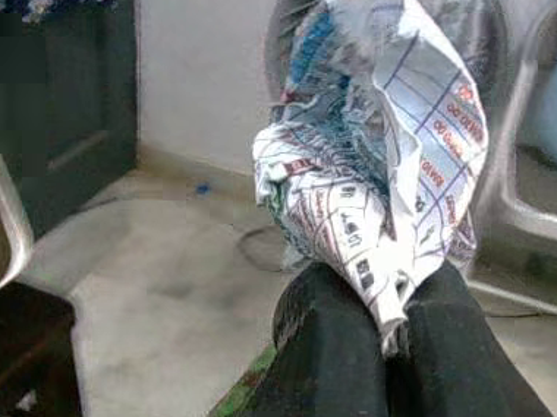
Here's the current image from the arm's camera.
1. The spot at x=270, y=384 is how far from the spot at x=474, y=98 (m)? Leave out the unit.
0.051
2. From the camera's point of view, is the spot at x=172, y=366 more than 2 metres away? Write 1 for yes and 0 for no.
0
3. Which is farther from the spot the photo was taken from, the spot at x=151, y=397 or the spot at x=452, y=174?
spot at x=151, y=397
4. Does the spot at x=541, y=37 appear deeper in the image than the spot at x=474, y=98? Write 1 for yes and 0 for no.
1
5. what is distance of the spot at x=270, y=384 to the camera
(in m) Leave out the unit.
0.063
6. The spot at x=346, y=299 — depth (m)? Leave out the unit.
0.070
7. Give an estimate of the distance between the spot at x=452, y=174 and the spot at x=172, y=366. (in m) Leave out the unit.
1.055
